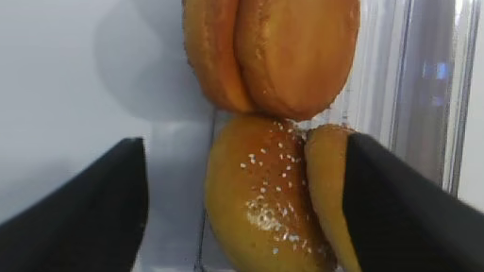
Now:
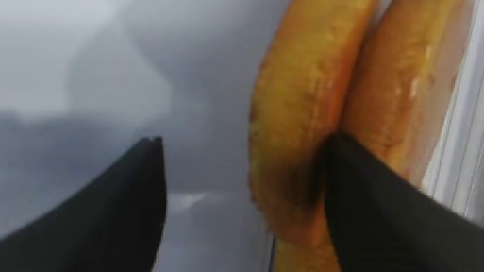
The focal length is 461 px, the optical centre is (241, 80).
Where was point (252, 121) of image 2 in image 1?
[183, 4]
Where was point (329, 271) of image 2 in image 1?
[249, 135]
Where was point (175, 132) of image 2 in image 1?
[164, 73]
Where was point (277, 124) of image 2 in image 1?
[193, 1]
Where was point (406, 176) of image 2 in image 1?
[281, 48]
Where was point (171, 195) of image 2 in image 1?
[160, 120]
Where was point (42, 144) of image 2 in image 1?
[75, 76]
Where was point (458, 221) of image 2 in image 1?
on the gripper
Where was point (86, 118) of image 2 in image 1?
[104, 60]
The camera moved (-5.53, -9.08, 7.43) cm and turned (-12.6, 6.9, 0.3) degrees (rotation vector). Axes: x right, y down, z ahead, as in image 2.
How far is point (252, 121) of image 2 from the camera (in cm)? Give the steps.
Match in image 1: (183, 4)
Lens distortion: small
Corrected for the turn = (183, 4) rotated by (12.6, -6.9, -0.3) degrees = (119, -109)
Parallax in y = -109 - 121 = -230 px
Pixels from centre = -109 - 80 = -189 px
Depth = (focal length * move down - pixels from centre * move ahead) / parallax = (461 * (-9.08) - (-189) * 7.43) / (-230) = (-4185.88 - (-1404.27)) / (-230) = -2781.61 / (-230) = 12.1 cm
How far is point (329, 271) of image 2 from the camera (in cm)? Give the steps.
Match in image 1: (249, 135)
Lens distortion: small
Corrected for the turn = (249, 135) rotated by (12.6, -6.9, -0.3) degrees = (193, 33)
Parallax in y = 33 - 271 = -238 px
Pixels from centre = 33 - 80 = -47 px
Depth = (focal length * move down - pixels from centre * move ahead) / parallax = (461 * (-9.08) - (-47) * 7.43) / (-238) = (-4185.88 - (-349.21)) / (-238) = -3836.67 / (-238) = 16.1 cm
